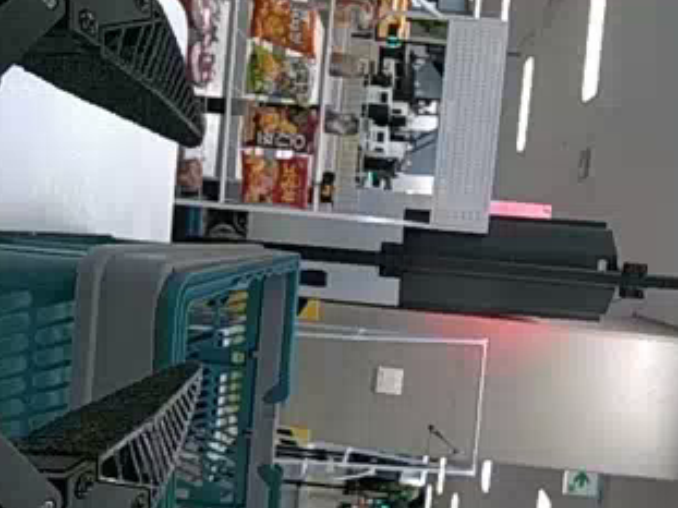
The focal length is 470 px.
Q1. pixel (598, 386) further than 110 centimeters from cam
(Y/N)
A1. Y

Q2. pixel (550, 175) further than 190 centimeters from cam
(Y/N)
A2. Y

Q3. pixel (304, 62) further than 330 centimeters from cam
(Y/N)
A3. N

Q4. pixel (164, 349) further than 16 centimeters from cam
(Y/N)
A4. Y

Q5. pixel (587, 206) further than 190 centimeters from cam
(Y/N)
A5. Y

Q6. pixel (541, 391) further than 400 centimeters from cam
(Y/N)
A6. N

